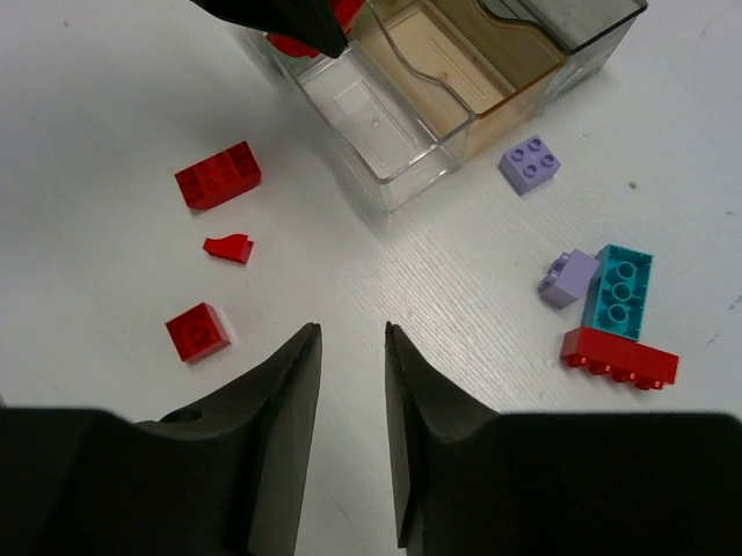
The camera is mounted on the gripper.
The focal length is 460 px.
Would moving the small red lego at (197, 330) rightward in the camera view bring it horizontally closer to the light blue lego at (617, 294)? Yes.
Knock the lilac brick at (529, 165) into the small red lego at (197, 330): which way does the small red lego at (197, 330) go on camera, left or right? Left.
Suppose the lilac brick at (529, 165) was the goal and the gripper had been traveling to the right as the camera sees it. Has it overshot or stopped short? Stopped short.
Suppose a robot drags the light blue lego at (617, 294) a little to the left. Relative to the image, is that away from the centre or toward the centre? Toward the centre.
